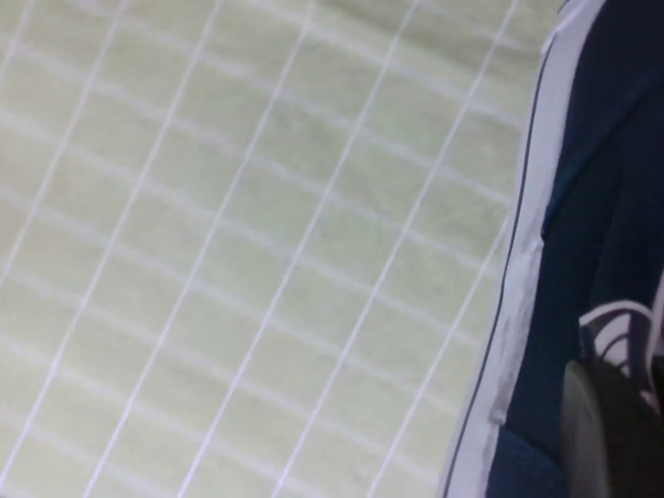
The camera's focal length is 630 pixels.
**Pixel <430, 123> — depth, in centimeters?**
Around 34.3 centimeters.

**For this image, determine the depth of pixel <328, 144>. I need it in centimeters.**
Around 34.9 centimeters.

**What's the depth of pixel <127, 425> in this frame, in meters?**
Around 0.366 meters.

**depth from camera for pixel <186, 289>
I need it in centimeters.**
Around 36.0 centimeters.

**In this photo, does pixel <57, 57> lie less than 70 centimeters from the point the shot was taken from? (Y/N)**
Y.

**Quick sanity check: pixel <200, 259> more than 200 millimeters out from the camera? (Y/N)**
Y.

